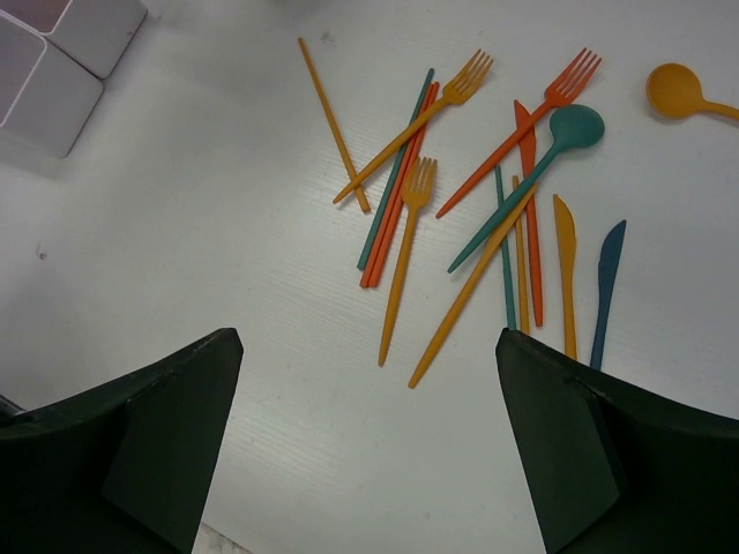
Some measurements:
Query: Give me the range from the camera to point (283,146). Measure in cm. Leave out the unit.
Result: 41.5
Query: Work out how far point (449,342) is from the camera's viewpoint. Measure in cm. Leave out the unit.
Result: 35.6
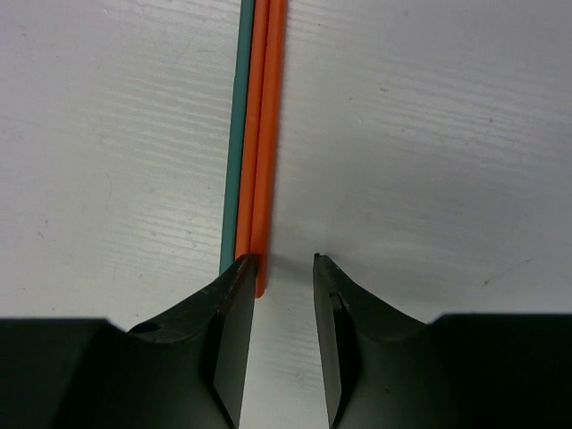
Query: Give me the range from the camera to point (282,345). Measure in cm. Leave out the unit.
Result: 16.9
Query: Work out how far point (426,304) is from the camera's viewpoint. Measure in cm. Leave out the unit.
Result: 15.2
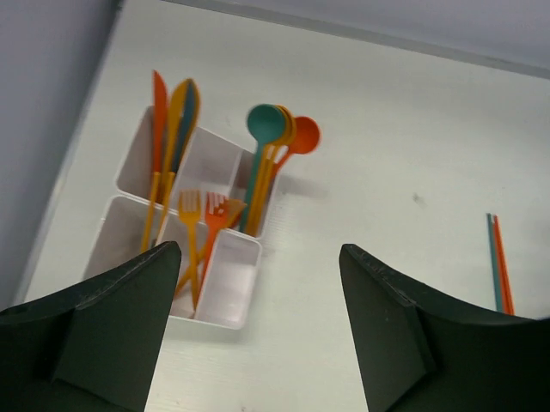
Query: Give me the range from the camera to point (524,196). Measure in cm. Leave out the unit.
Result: 49.4
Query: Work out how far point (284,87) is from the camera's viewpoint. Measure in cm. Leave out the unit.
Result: 50.7
